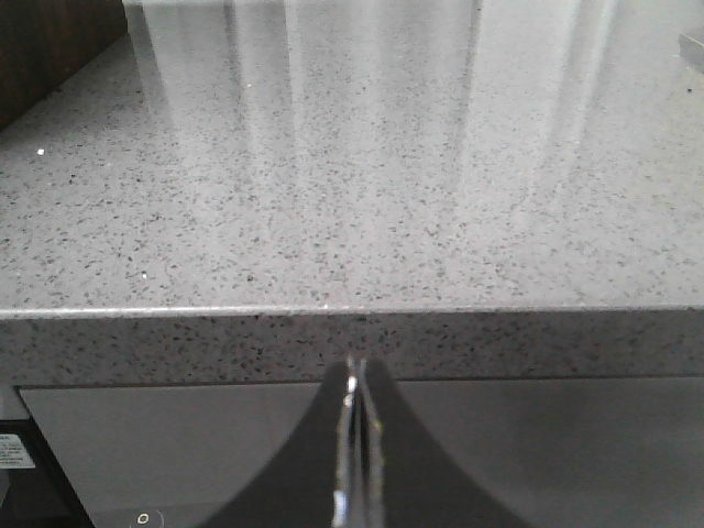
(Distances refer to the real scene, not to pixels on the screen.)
Calculate the distance from the point at column 474, row 288 to the point at column 415, row 228.
Approx. 1.8 inches
distance from camera to the point at column 64, row 189?
Approx. 10.5 inches
What is the distance between the camera and the point at column 415, row 228?
Approx. 9.4 inches
